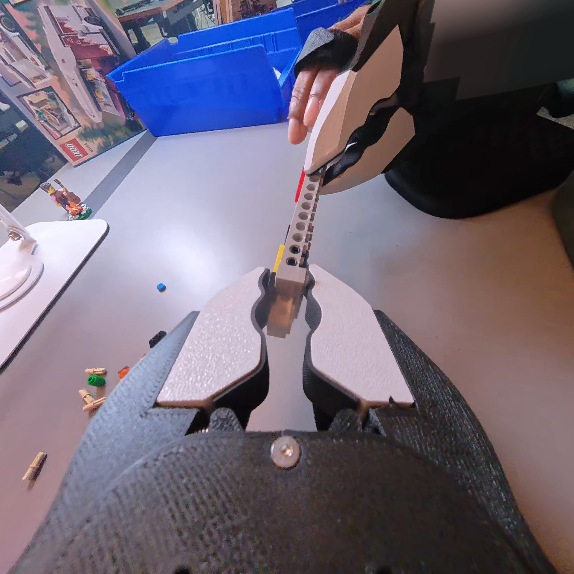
Seen from the camera, the grey desk at (186, 202) lies at a depth of 33.3 cm.
The distance from the camera to pixel (30, 316) comes out to 25.7 cm.
The estimated depth of pixel (224, 432) from the camera is 5.3 cm.
The picture puts pixel (263, 113) at a depth of 40.6 cm.
The grey holed brick assembly at (299, 223) sits 13.3 cm from the camera.
Pixel (351, 349) lies at roughly 7.8 cm from the camera.
